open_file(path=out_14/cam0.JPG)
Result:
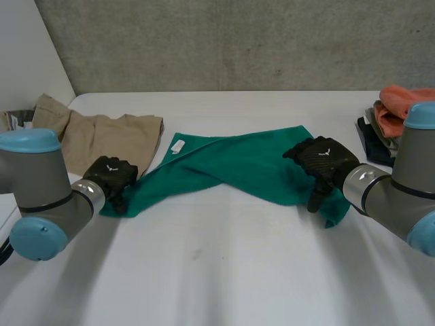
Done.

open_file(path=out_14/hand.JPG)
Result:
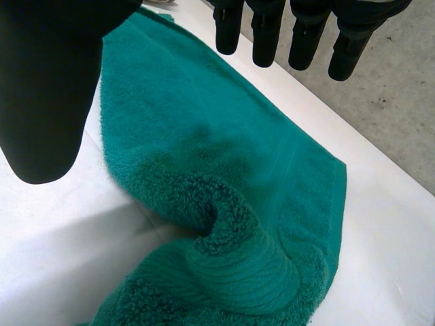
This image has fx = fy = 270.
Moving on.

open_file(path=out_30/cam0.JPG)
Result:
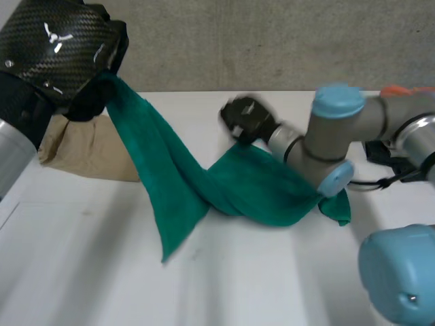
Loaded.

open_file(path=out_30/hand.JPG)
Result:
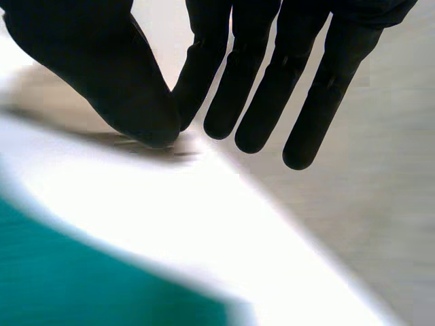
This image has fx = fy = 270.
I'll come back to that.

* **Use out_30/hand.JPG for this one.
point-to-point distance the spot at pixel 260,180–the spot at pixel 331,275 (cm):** 23.9
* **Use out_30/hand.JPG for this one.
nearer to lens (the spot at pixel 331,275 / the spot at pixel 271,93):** spot at pixel 271,93
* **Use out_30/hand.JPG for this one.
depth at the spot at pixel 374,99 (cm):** 47.8
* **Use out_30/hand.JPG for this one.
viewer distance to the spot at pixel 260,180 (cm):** 60.3
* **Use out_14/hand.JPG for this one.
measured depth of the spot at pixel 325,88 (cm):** 60.6
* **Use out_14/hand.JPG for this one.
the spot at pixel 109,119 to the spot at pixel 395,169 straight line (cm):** 53.2
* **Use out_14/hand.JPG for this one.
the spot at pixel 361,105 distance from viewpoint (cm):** 56.8
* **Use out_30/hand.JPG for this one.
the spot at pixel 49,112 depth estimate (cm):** 34.4
